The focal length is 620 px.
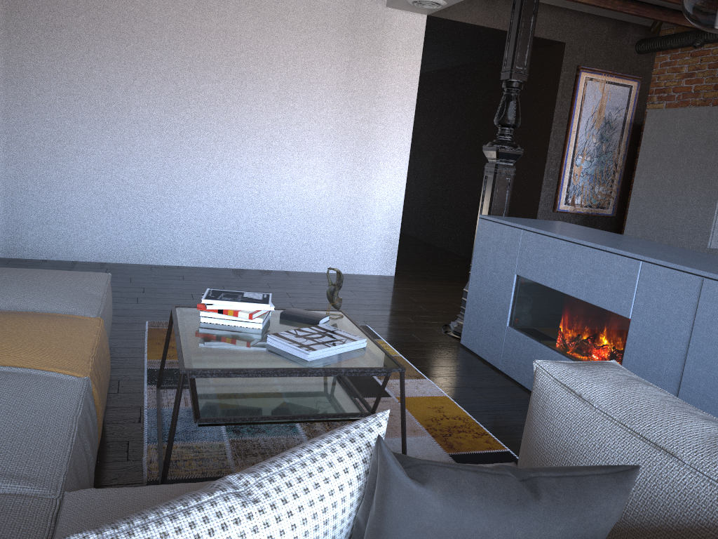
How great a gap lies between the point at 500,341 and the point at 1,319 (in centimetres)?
247

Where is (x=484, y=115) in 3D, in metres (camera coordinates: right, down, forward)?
(1.52, -1.92, 7.55)

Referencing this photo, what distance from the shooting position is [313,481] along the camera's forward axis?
30.9 inches

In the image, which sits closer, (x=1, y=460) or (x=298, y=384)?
(x=1, y=460)

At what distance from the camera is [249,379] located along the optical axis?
2.47 metres

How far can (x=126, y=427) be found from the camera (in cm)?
238

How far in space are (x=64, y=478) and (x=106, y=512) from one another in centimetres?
20

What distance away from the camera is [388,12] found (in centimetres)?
551

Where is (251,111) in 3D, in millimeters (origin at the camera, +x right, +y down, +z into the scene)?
(-920, -1386, 5316)

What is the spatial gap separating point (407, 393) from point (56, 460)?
1867mm

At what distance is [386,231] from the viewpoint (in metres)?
5.95

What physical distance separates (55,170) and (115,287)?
1.24 metres

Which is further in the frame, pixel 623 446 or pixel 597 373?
pixel 597 373

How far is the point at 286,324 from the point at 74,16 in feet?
11.9

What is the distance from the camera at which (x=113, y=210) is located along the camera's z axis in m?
5.14

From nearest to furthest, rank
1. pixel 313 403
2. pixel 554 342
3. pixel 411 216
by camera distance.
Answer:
pixel 313 403, pixel 554 342, pixel 411 216

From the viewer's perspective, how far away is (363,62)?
5.53 meters

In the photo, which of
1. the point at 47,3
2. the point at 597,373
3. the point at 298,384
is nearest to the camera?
the point at 597,373

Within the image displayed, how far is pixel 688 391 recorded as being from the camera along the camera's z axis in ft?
7.59

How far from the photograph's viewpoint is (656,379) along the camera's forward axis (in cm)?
246

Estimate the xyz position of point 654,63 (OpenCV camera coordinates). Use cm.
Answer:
(308, -219, 649)

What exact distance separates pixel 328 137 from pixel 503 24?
2.01 m

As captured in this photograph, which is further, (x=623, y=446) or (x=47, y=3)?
(x=47, y=3)
